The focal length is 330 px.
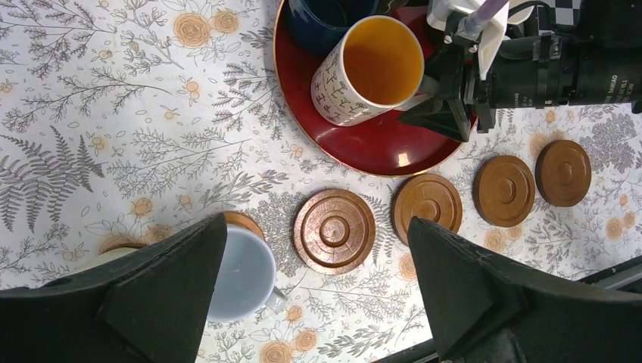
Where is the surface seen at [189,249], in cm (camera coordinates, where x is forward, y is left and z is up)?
(10.9, 4.5, -2.2)

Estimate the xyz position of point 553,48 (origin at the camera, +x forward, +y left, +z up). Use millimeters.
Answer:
(236, -169, 100)

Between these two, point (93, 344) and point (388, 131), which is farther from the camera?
point (388, 131)

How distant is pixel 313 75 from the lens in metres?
0.395

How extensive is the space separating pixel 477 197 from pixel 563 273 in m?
0.226

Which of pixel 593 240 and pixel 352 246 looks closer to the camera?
pixel 352 246

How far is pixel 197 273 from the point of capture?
0.379 feet

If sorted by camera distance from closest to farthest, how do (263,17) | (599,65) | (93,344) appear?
1. (93,344)
2. (599,65)
3. (263,17)

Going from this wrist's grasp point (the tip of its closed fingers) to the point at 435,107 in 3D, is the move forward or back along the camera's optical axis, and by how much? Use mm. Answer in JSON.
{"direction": "forward", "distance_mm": 156}

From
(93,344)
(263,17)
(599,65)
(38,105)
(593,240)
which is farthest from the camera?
(593,240)

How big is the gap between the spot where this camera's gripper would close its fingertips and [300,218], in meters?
0.253

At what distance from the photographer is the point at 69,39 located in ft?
1.112

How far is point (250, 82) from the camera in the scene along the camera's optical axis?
1.285ft

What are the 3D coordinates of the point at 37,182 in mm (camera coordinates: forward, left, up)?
(333, 295, 2)

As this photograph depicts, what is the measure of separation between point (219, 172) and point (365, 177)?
0.185 m

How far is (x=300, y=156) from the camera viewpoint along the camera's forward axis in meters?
0.410

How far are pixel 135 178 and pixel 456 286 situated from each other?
361 mm

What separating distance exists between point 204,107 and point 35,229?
21.5cm

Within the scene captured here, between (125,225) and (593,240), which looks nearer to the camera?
(125,225)

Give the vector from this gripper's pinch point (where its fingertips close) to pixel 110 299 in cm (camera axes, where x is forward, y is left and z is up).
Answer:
(-8.1, 4.3, -0.6)

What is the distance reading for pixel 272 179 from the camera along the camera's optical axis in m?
0.401

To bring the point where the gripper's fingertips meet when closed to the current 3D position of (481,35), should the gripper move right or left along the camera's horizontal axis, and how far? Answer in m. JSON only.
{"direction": "right", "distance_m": 0.111}

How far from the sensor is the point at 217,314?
0.947 ft

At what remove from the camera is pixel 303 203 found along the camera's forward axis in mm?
410

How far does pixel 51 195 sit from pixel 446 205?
47.6 cm

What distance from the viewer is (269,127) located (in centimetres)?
39.9

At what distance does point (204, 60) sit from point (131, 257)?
0.338 m
